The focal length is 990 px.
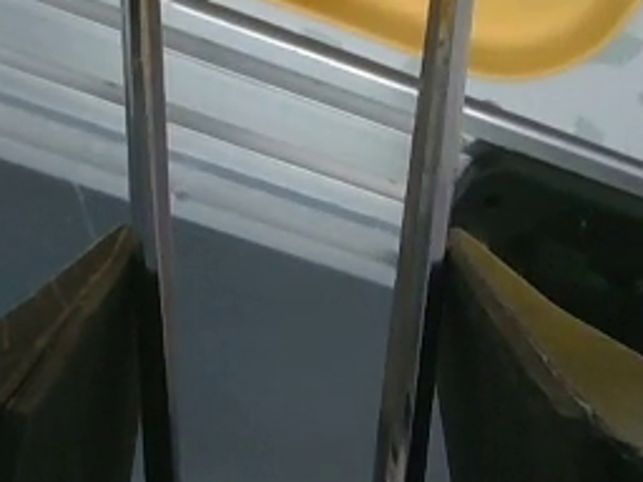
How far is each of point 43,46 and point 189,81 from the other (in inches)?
1.87

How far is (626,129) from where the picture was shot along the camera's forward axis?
320 mm

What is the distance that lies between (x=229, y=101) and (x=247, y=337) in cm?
12.1

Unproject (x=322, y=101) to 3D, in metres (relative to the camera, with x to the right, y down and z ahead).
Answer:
(0.000, -0.045, 0.319)

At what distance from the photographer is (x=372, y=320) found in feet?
1.29

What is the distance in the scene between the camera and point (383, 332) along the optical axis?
398mm

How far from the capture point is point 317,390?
0.43 meters

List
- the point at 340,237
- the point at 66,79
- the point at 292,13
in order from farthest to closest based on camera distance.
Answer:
the point at 340,237
the point at 66,79
the point at 292,13

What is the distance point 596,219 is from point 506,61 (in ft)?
0.25

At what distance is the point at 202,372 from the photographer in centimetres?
42.8

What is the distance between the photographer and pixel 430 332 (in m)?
0.13

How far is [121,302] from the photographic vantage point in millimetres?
122

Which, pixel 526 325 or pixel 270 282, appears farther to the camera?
pixel 270 282

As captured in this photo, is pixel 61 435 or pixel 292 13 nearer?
pixel 61 435

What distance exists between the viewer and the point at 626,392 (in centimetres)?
8.8

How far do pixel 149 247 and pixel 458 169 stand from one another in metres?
0.21

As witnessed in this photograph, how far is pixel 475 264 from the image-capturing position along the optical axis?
0.13 m

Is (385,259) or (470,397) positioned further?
(385,259)

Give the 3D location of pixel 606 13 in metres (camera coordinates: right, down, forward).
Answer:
(0.081, -0.065, 0.278)

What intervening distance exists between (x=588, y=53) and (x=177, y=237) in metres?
0.16

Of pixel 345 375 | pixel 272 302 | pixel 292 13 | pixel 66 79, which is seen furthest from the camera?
pixel 345 375

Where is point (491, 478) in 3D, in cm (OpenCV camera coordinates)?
(1.8, 2.5, 10.8)

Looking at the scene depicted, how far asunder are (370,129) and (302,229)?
53 mm
